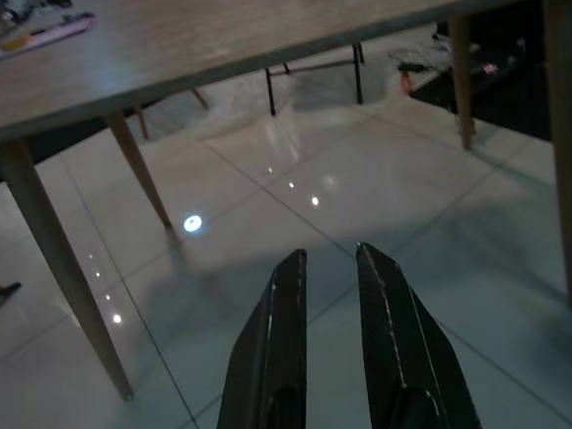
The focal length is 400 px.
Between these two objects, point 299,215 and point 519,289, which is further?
point 299,215

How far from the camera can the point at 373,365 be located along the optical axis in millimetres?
80

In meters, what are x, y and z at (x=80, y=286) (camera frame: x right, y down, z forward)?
(-0.380, 0.133, 0.750)

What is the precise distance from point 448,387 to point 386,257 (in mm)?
34

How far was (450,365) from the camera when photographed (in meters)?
0.071

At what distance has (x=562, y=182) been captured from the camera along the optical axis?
668 millimetres

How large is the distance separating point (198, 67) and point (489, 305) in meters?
0.768

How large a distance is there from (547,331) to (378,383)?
91.1 cm

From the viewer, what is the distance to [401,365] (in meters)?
0.069

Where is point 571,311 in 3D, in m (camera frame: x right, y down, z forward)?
(0.592, 0.201, 0.807)

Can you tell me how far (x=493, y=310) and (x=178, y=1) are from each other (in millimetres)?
908

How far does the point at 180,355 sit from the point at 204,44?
0.724 m

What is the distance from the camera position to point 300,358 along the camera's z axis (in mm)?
72

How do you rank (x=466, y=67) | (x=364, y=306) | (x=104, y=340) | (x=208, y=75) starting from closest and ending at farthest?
(x=364, y=306), (x=208, y=75), (x=104, y=340), (x=466, y=67)

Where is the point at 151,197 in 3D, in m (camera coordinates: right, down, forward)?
(-0.418, -0.053, 1.254)

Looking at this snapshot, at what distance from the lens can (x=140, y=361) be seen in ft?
3.166

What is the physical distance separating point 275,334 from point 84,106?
47.2cm

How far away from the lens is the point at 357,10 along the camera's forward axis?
1.491 ft

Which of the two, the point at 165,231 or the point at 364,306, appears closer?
the point at 364,306

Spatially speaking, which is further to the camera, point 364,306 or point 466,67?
point 466,67

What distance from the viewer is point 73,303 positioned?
754 millimetres

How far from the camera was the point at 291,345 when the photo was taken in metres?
0.074

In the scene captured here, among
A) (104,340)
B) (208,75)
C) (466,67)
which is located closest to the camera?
(208,75)
